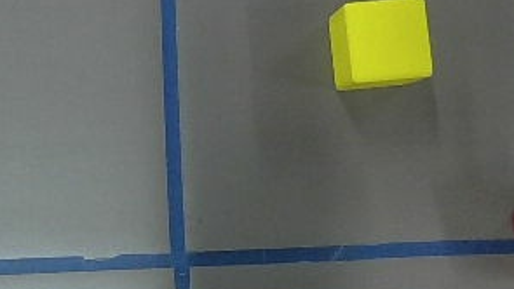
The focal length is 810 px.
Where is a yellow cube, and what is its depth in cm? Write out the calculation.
Pixel: (378, 37)
Edges: (331, 48), (430, 38)
Span in pixels = √((430 − 331)² + (48 − 38)²) = 100 px
Physical span ≈ 6.0 cm
Distance = focal length × physical span ÷ span in pixels = 810 × 6.0 ÷ 100 = 48.6 cm
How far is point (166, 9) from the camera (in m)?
0.538
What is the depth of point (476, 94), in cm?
53.8
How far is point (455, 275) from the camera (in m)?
0.531
